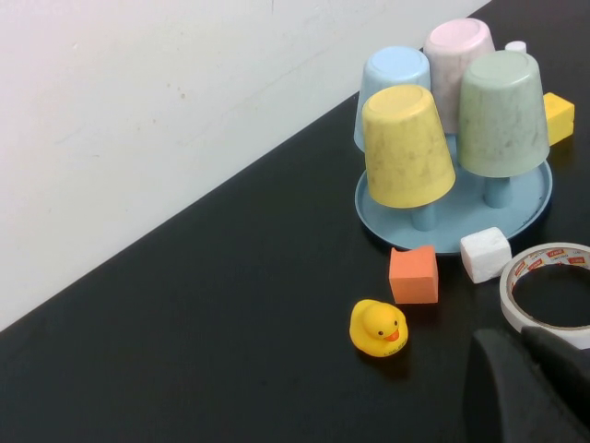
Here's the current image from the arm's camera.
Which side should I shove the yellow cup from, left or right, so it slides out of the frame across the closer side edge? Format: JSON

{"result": "left"}

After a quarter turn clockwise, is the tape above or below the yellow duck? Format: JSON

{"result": "below"}

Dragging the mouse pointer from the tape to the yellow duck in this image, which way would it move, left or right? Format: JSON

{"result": "left"}

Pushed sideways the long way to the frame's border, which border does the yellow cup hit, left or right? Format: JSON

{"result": "left"}

